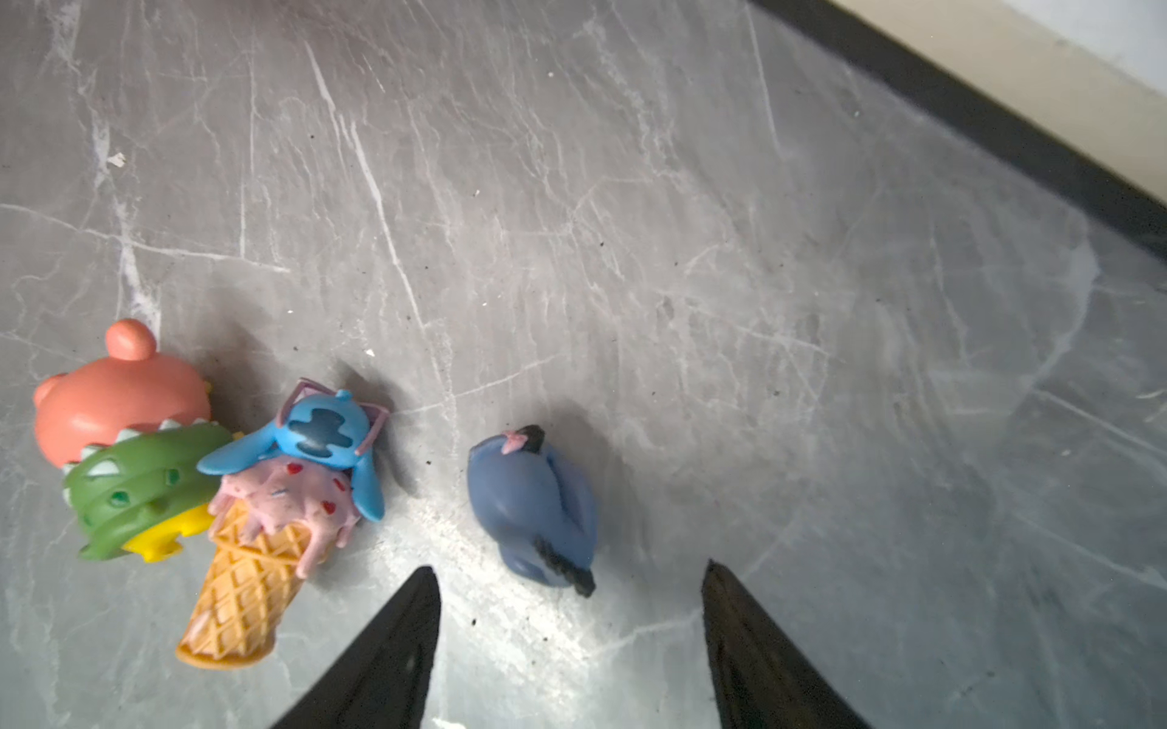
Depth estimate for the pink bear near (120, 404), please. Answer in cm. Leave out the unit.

12.1

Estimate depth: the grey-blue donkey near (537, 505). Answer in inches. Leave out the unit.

4.5

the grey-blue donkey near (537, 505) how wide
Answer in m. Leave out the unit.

0.032

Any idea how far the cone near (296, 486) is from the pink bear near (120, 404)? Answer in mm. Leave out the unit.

58

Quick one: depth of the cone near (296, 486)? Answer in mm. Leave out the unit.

121

